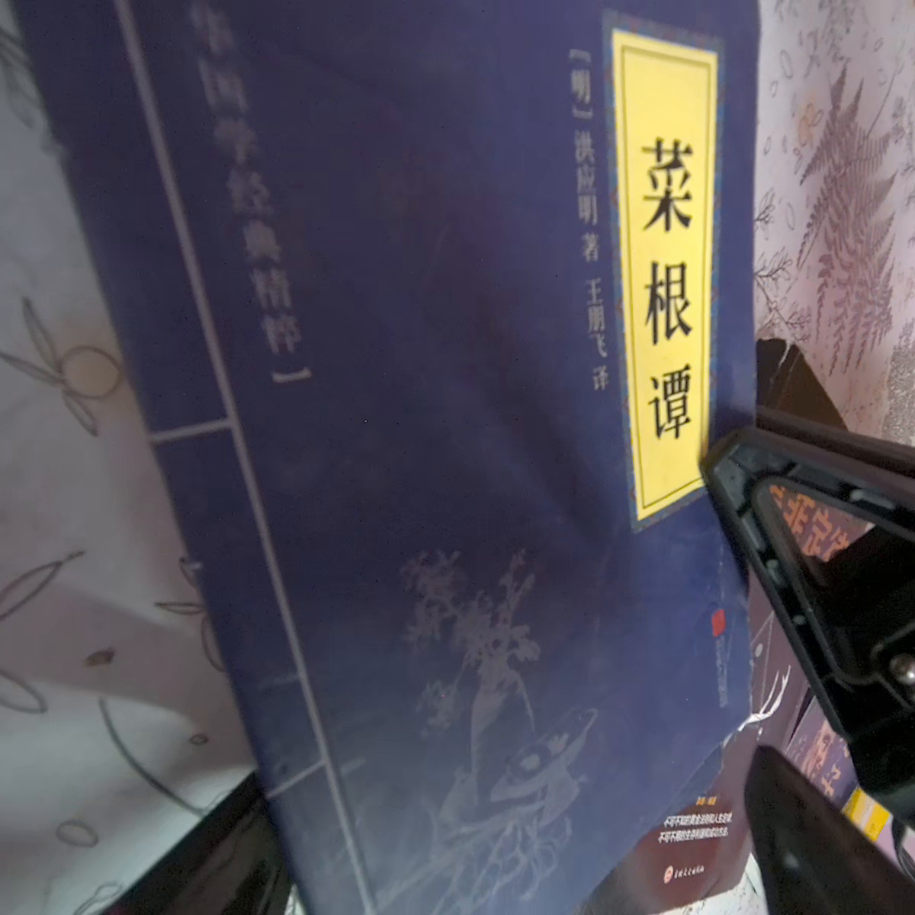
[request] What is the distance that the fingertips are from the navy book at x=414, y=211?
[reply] around 92 millimetres
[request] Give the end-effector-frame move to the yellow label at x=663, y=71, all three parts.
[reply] right 29 millimetres, up 110 millimetres, forward 62 millimetres
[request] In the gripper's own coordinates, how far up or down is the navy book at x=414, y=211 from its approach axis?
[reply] up 87 millimetres
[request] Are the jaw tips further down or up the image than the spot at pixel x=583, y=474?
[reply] down
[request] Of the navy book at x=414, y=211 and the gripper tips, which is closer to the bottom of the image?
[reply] the gripper tips
